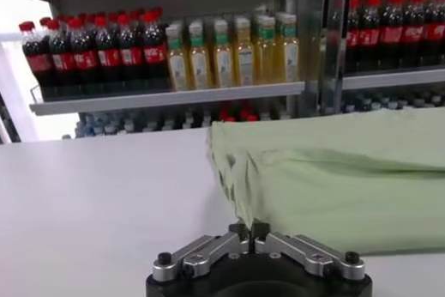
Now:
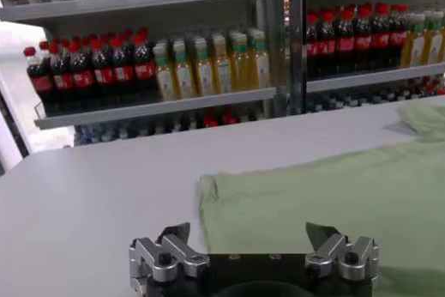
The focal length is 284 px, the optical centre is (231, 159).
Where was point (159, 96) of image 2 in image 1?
[169, 85]
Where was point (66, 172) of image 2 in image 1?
[25, 180]
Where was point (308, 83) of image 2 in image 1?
[344, 79]
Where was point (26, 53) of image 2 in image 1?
[22, 28]
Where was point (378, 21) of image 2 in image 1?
[433, 9]
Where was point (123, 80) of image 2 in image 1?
[130, 64]
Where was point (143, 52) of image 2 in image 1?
[154, 33]
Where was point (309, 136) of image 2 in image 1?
[365, 150]
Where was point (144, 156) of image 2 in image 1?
[134, 163]
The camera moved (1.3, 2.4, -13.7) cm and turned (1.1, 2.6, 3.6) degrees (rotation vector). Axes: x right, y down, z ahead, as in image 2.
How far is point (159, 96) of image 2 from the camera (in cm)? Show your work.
Same point in image 1: (169, 85)
Lens distortion: small
Corrected for the turn = (169, 85) rotated by (-1.1, -2.6, -3.6) degrees = (151, 94)
Disparity in x = 151 - 159 = -8 px, too small to triangulate
Depth by eye ≈ 106.3 cm
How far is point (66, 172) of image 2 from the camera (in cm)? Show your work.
Same point in image 1: (25, 180)
Lens distortion: small
Corrected for the turn = (25, 180) rotated by (-1.1, -2.6, -3.6) degrees = (6, 200)
Disparity in x = 6 - 66 = -60 px
Pixels from centre = 6 - 231 = -225 px
Depth = (focal length · move right - pixels from centre · move ahead) / disparity = (284 · 1.3 - (-225) · (-13.7)) / (-60) = (369.2 - 3082.5) / (-60) = -2713.3 / (-60) = 45.2 cm
